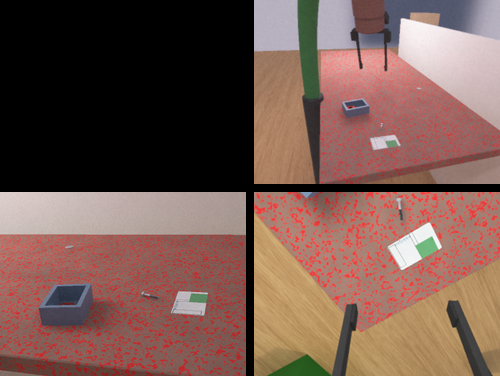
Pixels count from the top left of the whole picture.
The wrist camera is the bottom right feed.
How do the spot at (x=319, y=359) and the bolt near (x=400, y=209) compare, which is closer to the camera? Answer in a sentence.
Between the spot at (x=319, y=359) and the bolt near (x=400, y=209), the lens is nearest to the bolt near (x=400, y=209).
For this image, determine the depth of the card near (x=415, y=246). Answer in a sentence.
Measured from the camera, the card near (x=415, y=246) is 0.35 metres away.
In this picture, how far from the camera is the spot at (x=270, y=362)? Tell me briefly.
The camera depth at the spot at (x=270, y=362) is 1.51 metres.
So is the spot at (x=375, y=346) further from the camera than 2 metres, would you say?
No.
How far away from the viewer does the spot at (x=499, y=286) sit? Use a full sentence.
The distance from the camera to the spot at (x=499, y=286) comes out to 1.21 metres.
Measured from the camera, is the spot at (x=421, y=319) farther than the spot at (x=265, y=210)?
Yes.
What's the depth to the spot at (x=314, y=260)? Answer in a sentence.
Judging by eye, the spot at (x=314, y=260) is 0.36 metres from the camera.
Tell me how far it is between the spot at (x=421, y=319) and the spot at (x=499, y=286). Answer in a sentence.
The straight-line distance between the spot at (x=421, y=319) and the spot at (x=499, y=286) is 0.55 metres.
